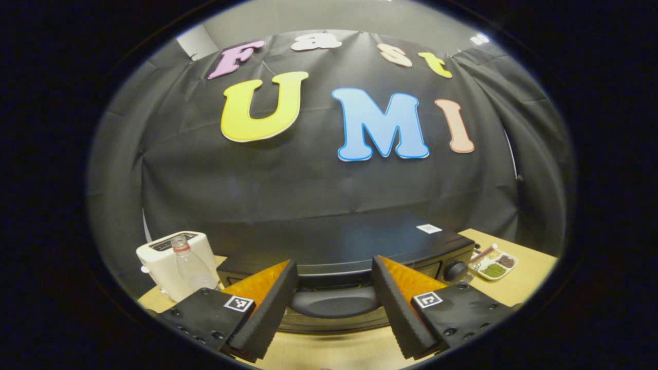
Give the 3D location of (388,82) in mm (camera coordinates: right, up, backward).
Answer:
(260, 523, -545)

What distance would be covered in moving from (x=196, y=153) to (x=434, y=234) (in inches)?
29.32

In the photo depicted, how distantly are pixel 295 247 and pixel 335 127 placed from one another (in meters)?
0.45

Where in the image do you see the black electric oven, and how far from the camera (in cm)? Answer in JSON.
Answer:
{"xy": [354, 246], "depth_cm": 21.6}

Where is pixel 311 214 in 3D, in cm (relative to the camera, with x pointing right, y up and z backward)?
(-5.6, -9.3, -51.4)

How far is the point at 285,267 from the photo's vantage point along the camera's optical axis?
129 mm

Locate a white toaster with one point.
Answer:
[169, 257]

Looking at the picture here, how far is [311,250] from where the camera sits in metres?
0.21

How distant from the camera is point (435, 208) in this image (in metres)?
0.53

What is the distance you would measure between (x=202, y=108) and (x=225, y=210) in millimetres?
512

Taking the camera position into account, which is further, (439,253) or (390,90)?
(390,90)

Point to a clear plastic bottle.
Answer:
[191,267]

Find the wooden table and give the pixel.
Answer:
[524, 277]

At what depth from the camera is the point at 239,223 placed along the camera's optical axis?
1.619 feet

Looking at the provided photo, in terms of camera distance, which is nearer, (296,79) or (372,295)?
(372,295)

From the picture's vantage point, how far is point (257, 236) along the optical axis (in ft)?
0.91

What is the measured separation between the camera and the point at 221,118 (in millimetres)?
469

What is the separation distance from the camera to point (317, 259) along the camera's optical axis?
0.18m

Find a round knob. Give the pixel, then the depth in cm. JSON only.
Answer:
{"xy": [454, 270], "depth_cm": 14.9}

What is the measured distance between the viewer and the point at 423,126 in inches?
21.45

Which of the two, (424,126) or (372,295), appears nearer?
(372,295)

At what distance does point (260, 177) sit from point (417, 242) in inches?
18.75
